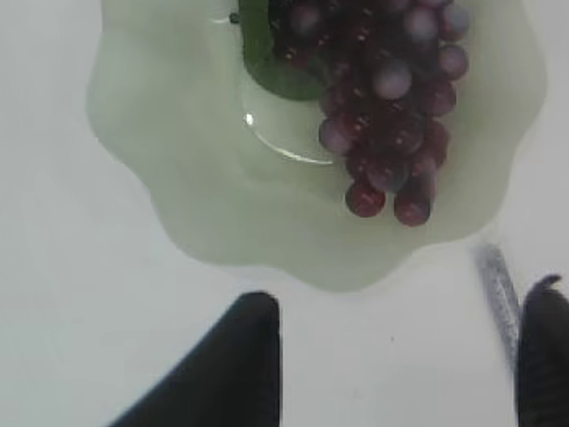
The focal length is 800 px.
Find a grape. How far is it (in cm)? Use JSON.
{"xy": [391, 80], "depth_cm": 35.5}
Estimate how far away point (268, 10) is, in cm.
38.8
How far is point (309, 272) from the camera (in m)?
0.368
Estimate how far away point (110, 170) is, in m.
0.420
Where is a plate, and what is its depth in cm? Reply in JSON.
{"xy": [246, 192], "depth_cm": 40.9}
